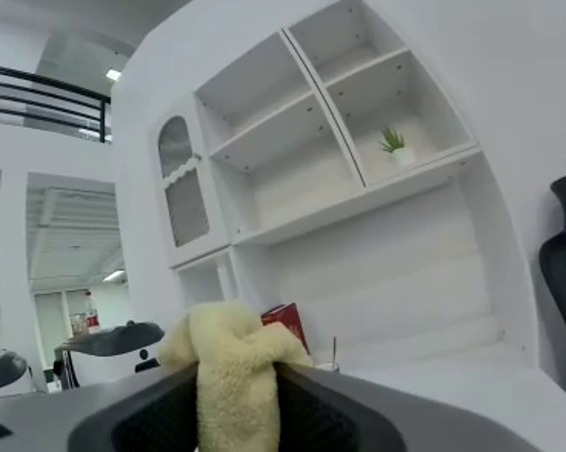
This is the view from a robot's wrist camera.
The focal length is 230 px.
From the viewpoint of this photo, the small plant near x=394, y=143 is 0.553m away.
Measured point to point, the small plant near x=394, y=143 and the spot at pixel x=217, y=432 are 0.639m apart.
The spot at pixel x=383, y=108 sits 0.752m from the camera.
The distance between the lens and the spot at pixel x=332, y=216 is 0.703m.
The depth of the spot at pixel x=277, y=168 exceeds that of the spot at pixel x=249, y=395 by 0.837m.
